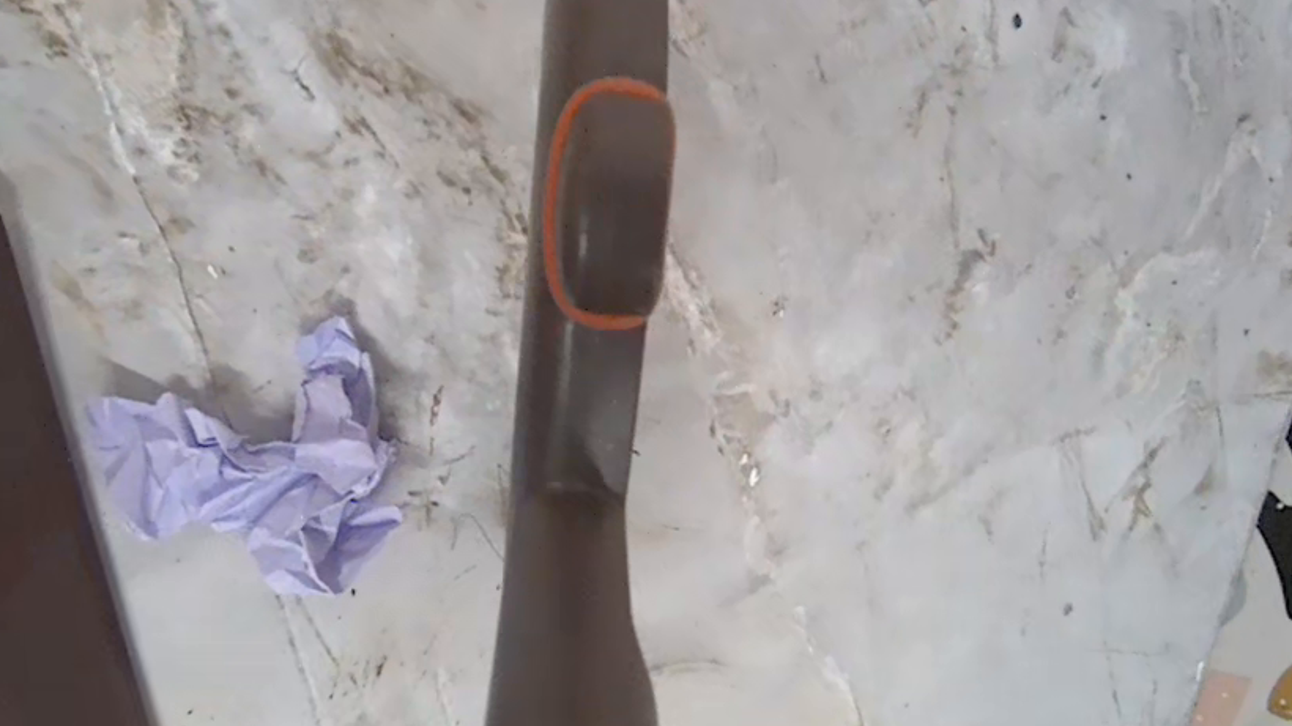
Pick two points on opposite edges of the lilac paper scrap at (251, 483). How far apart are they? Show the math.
True size: about 6.5 cm
Edges: (130, 526), (390, 435)
Apparent size = sqrt((390 - 130)^2 + (526 - 435)^2) = 275 px
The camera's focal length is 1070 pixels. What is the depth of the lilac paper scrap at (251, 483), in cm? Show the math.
Distance from the camera = focal length * true size / apparent size = 1070 * 6.5 / 275 = 25.3 cm
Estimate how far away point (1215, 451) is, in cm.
38.6
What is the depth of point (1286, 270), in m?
0.390
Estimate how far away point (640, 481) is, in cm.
29.8
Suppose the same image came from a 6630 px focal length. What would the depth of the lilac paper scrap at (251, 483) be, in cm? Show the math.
Distance from the camera = focal length * true size / apparent size = 6630 * 6.5 / 275 = 156.7 cm
